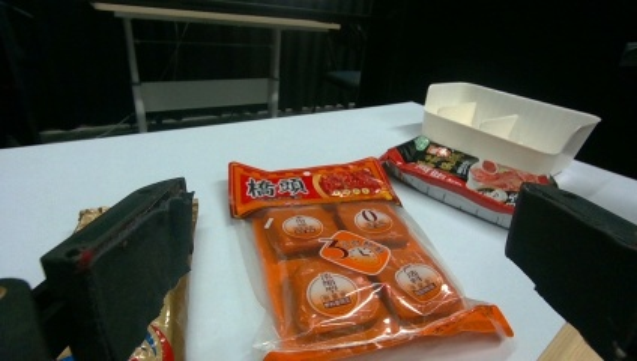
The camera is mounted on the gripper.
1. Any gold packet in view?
Yes
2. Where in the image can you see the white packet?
This image doesn't seem to have a white packet in it.
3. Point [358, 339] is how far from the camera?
199 millimeters
